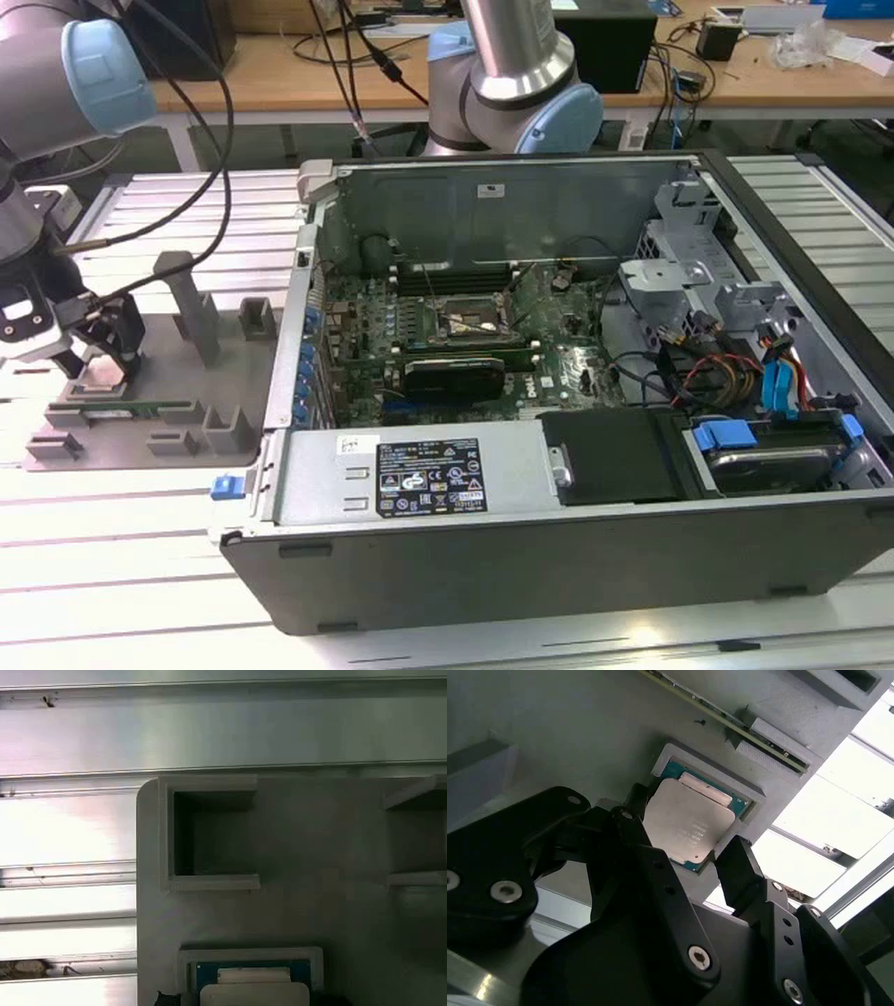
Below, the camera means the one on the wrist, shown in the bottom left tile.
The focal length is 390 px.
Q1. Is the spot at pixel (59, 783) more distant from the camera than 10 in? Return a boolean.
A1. false

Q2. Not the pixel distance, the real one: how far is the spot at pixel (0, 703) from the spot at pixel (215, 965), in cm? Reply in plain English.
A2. The Euclidean distance from the spot at pixel (0, 703) to the spot at pixel (215, 965) measures 15.2 cm.

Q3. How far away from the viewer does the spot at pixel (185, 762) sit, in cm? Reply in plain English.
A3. The estimated depth of the spot at pixel (185, 762) from the camera is 17.7 cm.

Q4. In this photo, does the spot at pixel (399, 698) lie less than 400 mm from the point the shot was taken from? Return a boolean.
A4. true

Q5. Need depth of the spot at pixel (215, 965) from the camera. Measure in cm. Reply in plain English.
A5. The distance from the camera to the spot at pixel (215, 965) is 15.1 cm.

